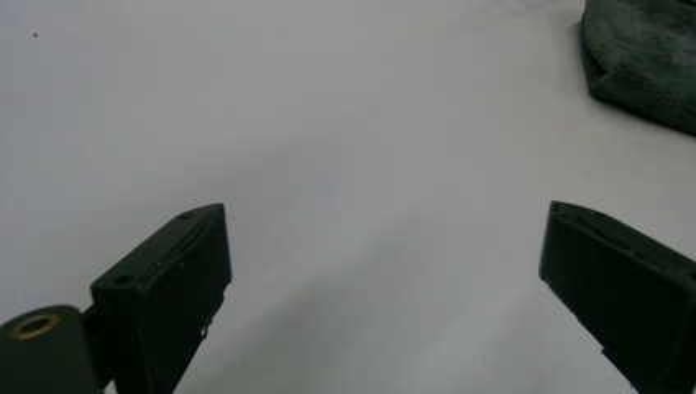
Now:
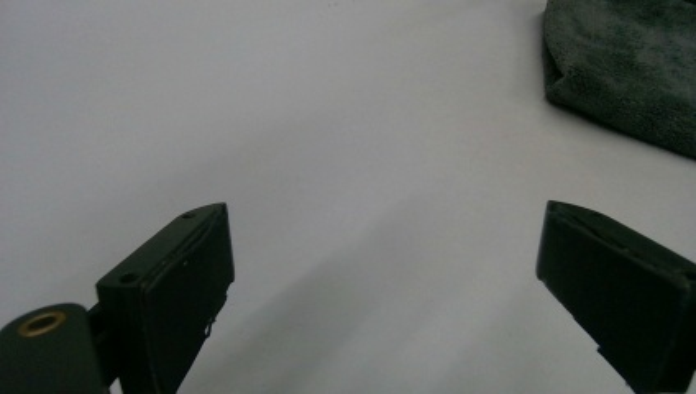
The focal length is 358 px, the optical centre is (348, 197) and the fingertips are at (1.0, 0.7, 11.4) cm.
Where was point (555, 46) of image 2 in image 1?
[598, 48]
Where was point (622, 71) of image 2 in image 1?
[662, 69]
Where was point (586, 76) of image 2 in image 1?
[632, 71]
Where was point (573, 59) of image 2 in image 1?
[618, 57]
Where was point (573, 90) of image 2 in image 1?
[618, 84]
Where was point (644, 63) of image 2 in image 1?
[680, 63]
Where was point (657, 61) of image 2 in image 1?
[691, 62]
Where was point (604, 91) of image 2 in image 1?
[648, 84]
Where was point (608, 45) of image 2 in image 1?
[645, 47]
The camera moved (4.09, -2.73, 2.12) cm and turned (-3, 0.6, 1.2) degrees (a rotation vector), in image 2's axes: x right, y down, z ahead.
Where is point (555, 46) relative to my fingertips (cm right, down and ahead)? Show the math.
Match in image 1: (598, 48)
Lens distortion: small
Corrected for the turn = (598, 48) rotated by (3, -0.6, -1.2) degrees = (595, 21)
Parallax in x = 595 - 555 = 40 px
Pixels from centre = 595 - 348 = 247 px
Depth = (focal length × move right - pixels from centre × move ahead) / parallax = (358 × 4.09 - 247 × 2.12) / 40 = (1464.22 - 523.64) / 40 = 940.58 / 40 = 23.5 cm
Right of the camera ≈ 13.8 cm
Down from the camera ≈ -10.0 cm
Offset = (right, down, depth) - fingertips = (13.8, -10.0, 23.5) - (1.0, 0.7, 11.4) = (12.8, -10.7, 12.1) cm
Would closing now pinch that exact spot? no
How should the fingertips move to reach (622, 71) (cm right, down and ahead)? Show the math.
Match in image 1: (662, 69)
Lens distortion: small
Corrected for the turn = (662, 69) rotated by (3, -0.6, -1.2) degrees = (659, 42)
Parallax in x = 659 - 622 = 37 px
Pixels from centre = 659 - 348 = 311 px
Depth = (focal length × move right - pixels from centre × move ahead) / parallax = (358 × 4.09 - 311 × 2.12) / 37 = (1464.22 - 659.32) / 37 = 804.9 / 37 = 21.8 cm
Right of the camera ≈ 17.0 cm
Down from the camera ≈ -7.8 cm
Offset = (right, down, depth) - fingertips = (17.0, -7.8, 21.8) - (1.0, 0.7, 11.4) = (16.0, -8.5, 10.4) cm
Would closing now pinch that exact spot? no
